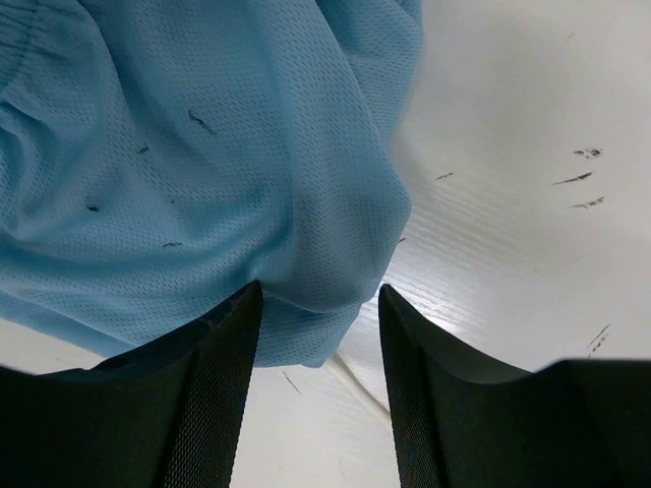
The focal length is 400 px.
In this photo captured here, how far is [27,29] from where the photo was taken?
12.6 centimetres

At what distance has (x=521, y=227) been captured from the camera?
7.03 inches

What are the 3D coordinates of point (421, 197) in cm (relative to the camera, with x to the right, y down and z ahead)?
(3.8, -1.9, 17.4)

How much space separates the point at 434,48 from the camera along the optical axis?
0.495 ft

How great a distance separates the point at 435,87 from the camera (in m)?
0.16

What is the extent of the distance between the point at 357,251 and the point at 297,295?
2.8cm

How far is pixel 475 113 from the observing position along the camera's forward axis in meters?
0.16

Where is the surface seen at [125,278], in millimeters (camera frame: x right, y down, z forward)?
(-78, 14, 148)

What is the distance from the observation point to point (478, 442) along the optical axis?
5.4 cm

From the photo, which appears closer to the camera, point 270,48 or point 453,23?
point 270,48

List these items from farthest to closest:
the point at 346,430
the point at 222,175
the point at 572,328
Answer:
the point at 346,430
the point at 572,328
the point at 222,175

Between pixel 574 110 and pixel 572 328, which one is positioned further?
pixel 572 328

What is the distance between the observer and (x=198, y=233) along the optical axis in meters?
0.14

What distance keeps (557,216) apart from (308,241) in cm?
11.5

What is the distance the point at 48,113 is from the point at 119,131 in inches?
0.99

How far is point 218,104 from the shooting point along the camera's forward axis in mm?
132

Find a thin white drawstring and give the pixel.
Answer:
(361, 388)

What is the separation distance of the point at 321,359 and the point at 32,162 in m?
0.13
